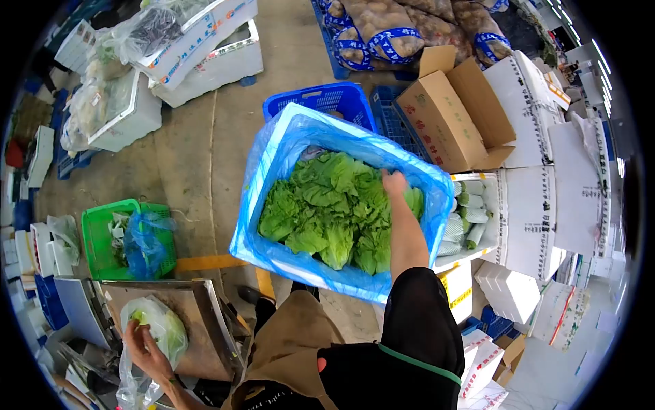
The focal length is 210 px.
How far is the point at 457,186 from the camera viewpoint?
90.9cm

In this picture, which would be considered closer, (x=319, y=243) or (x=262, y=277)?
(x=319, y=243)

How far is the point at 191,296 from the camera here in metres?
0.565

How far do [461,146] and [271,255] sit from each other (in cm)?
96.7

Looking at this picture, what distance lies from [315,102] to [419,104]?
21.46 inches

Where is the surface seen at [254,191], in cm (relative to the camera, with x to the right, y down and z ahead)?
(-16.3, -4.1, 51.9)

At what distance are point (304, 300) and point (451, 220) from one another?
2.640 feet

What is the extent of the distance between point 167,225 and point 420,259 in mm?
1095

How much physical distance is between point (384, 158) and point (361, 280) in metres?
0.380

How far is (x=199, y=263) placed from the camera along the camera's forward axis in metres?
1.137

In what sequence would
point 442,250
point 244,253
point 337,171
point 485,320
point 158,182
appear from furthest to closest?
point 485,320 → point 158,182 → point 442,250 → point 337,171 → point 244,253

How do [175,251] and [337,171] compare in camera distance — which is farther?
[175,251]

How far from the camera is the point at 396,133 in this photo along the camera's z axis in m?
1.126

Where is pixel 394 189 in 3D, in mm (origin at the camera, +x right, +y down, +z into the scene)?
(213, -50, 563)

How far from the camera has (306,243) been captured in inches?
26.28

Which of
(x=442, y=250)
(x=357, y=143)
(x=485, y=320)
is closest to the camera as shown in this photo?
(x=357, y=143)

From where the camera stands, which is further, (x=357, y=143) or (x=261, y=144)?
(x=357, y=143)

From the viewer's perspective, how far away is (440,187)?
617 mm

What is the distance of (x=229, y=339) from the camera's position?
69.7cm

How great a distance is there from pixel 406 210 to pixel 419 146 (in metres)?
0.825

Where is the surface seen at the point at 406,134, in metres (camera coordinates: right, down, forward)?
(0.534, -0.443, 1.141)

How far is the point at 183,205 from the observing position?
112.2 cm

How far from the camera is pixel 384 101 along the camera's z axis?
1.116 m
